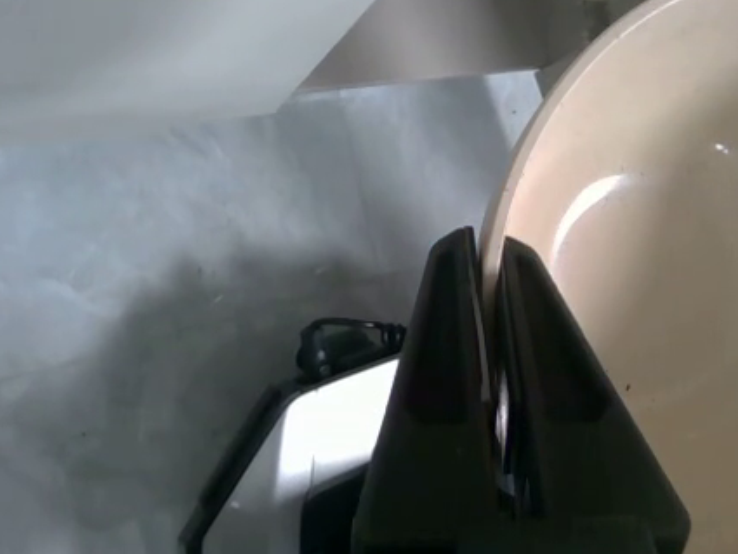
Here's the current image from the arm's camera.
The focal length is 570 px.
<question>If you measured straight from the spot at pixel column 210, row 247 to the spot at pixel column 560, row 28 with a ruler, what would you get? Use a full sentence.</question>
<answer>The Euclidean distance from the spot at pixel column 210, row 247 to the spot at pixel column 560, row 28 measures 51.2 cm.</answer>
<question>For the log: distance between the spot at pixel column 691, row 369 and the spot at pixel column 259, row 435? Use a full sentence.</question>
<answer>distance from the spot at pixel column 691, row 369 to the spot at pixel column 259, row 435 is roughly 42.1 cm</answer>
<question>What's the as-the-crow-flies distance from the spot at pixel column 632, row 363 to the spot at pixel column 18, row 266? Use a full sentence.</question>
<answer>The spot at pixel column 18, row 266 lies at a distance from the spot at pixel column 632, row 363 of about 64.9 cm.</answer>
<question>What's the depth to the spot at pixel column 18, row 266? Use a full sentence.</question>
<answer>The spot at pixel column 18, row 266 has a depth from the camera of 63.9 cm.</answer>
<question>Say the depth of the spot at pixel column 355, row 447. Use a full sentence.</question>
<answer>Relative to the camera, the spot at pixel column 355, row 447 sits at a depth of 54.1 cm.</answer>
<question>Give me the depth of the spot at pixel column 259, row 435. Use a full sentence.</question>
<answer>The scene depth at the spot at pixel column 259, row 435 is 52.3 cm.</answer>
<question>distance camera the spot at pixel column 632, row 363
Use a full sentence.</question>
<answer>Looking through the camera, the spot at pixel column 632, row 363 is about 17.1 cm away.</answer>
